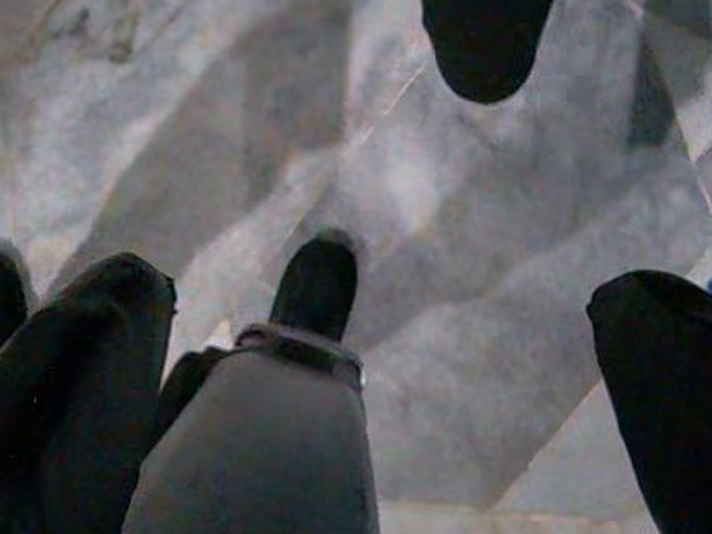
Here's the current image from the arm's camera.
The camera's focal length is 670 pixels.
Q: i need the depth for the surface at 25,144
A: around 607 millimetres
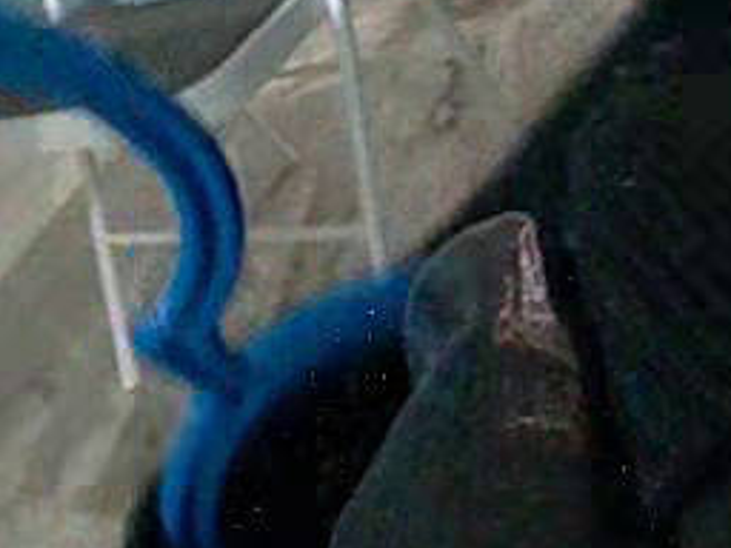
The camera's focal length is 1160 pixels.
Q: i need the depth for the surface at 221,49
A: around 1039 millimetres
